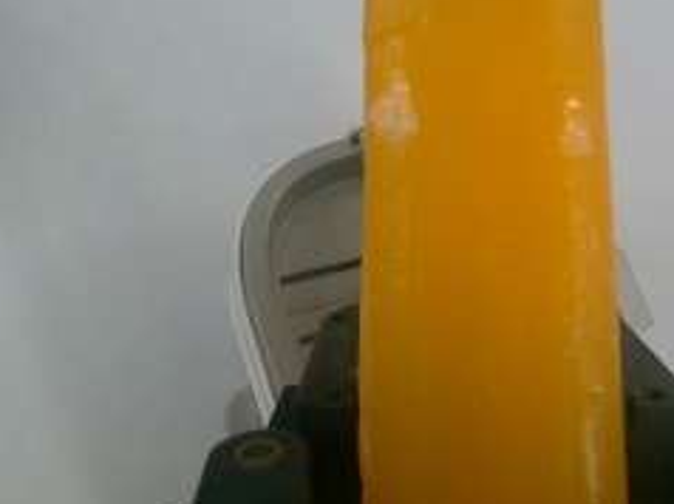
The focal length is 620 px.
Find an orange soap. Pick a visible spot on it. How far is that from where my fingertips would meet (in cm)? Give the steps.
Where the fingertips would meet: at (463, 352), depth ≈ 11.2 cm
Orange soap: at (494, 434), depth ≈ 6.9 cm
Forward = object depth - fingertip depth = 6.9 - 11.2 = -4.3 cm
Right of the fingertips ≈ 0.0 cm
Down from the fingertips ≈ 0.7 cm
Total distance = sqrt(forward^2 + right^2 + down^2) = sqrt((-4.3)^2 + 0.0^2 + 0.7^2) = 4.4 cm
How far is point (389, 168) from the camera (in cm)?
7.3
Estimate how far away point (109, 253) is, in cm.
19.9
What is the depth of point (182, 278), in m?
0.198
